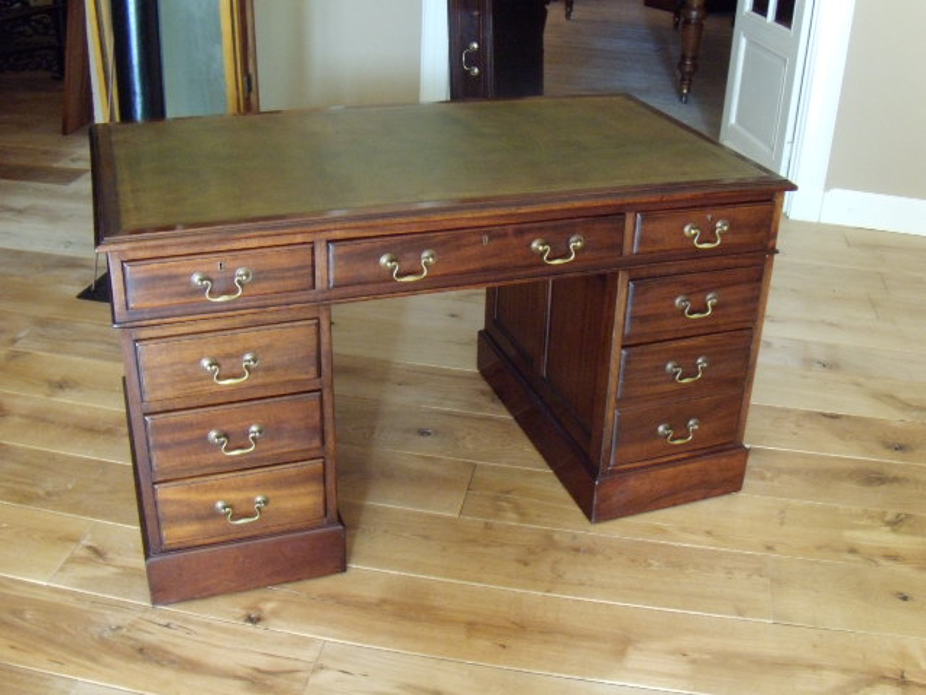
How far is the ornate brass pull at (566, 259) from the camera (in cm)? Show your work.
Edges: (530, 248), (584, 242)
True size ≈ 10.5 cm
Apparent size = √((584 − 530)² + (248 − 242)²) = 54 px
Focal length ≈ 960 px
Depth = focal length × true size ÷ apparent size = 960 × 10.5 ÷ 54 = 186.7 cm
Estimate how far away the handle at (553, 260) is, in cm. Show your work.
Edges: (530, 248), (584, 242)
True size ≈ 10.5 cm
Apparent size = √((584 − 530)² + (248 − 242)²) = 54 px
Depth = focal length × true size ÷ apparent size = 960 × 10.5 ÷ 54 = 186.7 cm
